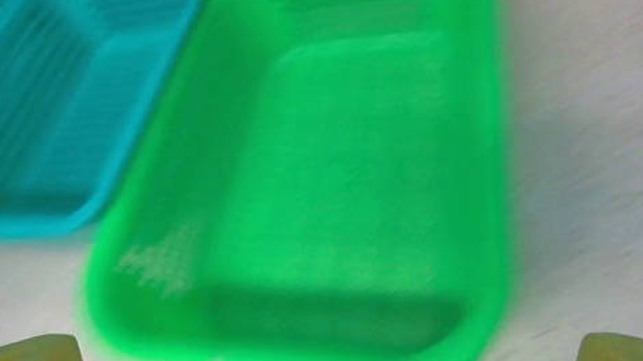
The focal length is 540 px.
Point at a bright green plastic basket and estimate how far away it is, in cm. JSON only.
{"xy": [307, 224], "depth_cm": 42.8}
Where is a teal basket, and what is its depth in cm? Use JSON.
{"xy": [15, 153], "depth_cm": 56.1}
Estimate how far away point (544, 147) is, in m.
0.412
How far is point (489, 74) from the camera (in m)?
0.343
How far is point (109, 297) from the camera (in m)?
0.338
